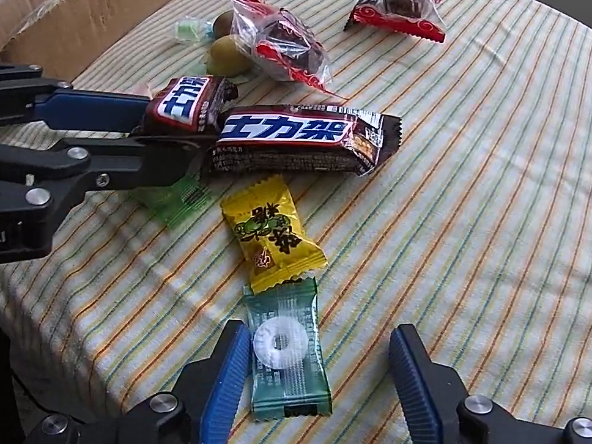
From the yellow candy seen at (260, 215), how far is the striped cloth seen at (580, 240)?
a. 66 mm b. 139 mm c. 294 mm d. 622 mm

b

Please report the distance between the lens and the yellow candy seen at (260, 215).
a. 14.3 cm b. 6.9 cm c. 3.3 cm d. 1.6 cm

a

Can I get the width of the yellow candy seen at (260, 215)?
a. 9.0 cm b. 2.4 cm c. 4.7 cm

b

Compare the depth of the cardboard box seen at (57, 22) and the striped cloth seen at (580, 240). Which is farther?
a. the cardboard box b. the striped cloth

a

